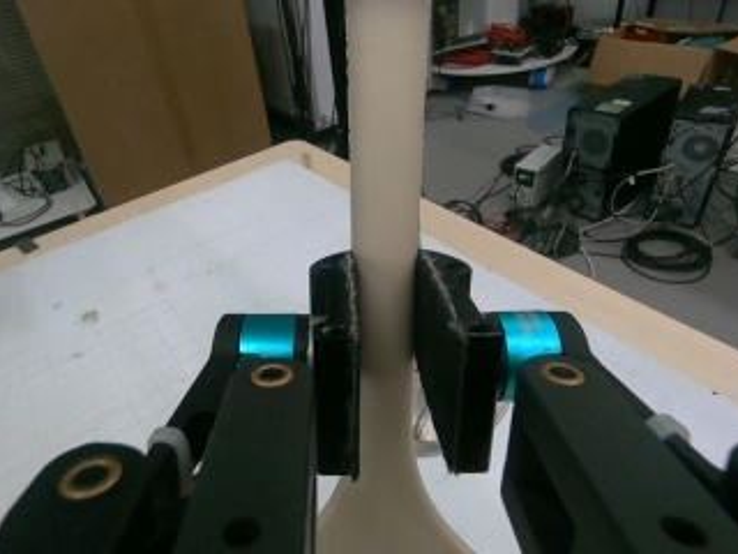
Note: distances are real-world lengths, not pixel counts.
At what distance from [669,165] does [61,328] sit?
1.643 m

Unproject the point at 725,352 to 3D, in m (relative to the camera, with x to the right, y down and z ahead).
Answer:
(0.280, 0.059, 0.413)

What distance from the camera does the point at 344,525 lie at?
0.471ft

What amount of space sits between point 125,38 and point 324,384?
2.040 meters

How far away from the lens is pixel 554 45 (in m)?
2.844

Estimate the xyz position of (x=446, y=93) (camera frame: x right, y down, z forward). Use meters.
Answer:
(0.435, -1.044, 2.886)

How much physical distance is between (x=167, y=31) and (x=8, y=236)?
99.6 cm

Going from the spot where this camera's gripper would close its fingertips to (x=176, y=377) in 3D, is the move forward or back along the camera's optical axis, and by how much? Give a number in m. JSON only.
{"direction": "forward", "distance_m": 0.301}

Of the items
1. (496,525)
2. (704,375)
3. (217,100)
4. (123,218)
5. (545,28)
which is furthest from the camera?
(545,28)

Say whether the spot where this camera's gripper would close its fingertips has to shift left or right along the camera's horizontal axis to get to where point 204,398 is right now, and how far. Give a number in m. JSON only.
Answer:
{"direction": "left", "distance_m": 0.026}

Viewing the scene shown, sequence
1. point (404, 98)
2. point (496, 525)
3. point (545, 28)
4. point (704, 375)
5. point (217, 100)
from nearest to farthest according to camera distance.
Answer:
point (404, 98)
point (496, 525)
point (704, 375)
point (217, 100)
point (545, 28)

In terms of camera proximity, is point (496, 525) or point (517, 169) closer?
point (496, 525)

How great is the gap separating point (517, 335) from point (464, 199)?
189.6cm

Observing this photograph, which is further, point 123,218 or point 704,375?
point 123,218

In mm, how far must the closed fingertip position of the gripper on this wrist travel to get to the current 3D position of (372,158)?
34

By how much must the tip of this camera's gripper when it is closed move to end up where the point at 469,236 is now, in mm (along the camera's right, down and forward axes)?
(110, -51, 455)

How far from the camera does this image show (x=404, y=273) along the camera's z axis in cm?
10.8

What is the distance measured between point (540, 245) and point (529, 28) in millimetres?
1835

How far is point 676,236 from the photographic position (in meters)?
1.568

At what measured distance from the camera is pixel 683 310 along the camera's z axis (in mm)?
1353

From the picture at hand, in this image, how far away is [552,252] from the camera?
62.13 inches

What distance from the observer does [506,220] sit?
175.0cm

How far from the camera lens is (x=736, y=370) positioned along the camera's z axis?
1.301ft

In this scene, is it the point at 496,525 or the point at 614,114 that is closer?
the point at 496,525

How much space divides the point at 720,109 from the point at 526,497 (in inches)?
70.19

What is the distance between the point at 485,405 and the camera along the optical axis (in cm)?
8.0

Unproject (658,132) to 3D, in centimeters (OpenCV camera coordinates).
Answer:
(90.9, -45.5, 163.7)
